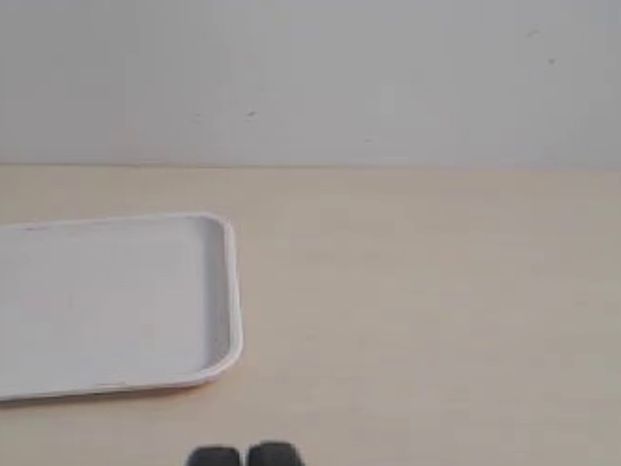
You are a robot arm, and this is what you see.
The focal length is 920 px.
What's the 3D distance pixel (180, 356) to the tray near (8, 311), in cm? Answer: 11.9cm
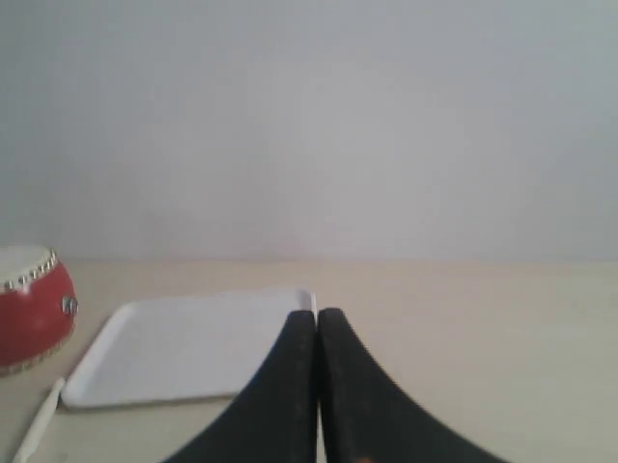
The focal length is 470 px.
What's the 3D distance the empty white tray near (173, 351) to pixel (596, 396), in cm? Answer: 43.1cm
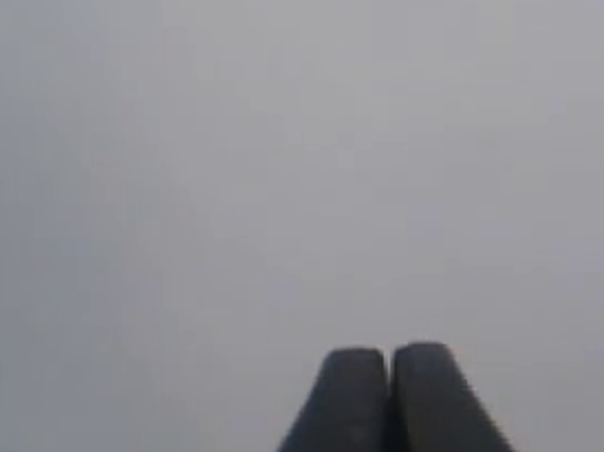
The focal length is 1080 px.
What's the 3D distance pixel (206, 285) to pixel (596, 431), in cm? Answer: 22.0cm
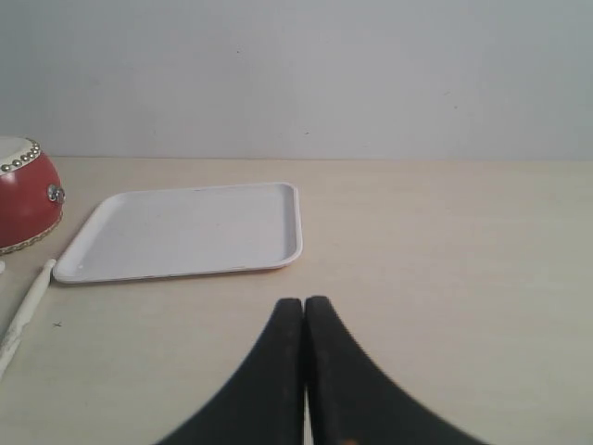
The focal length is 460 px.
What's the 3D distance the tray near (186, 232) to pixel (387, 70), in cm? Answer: 34.8cm
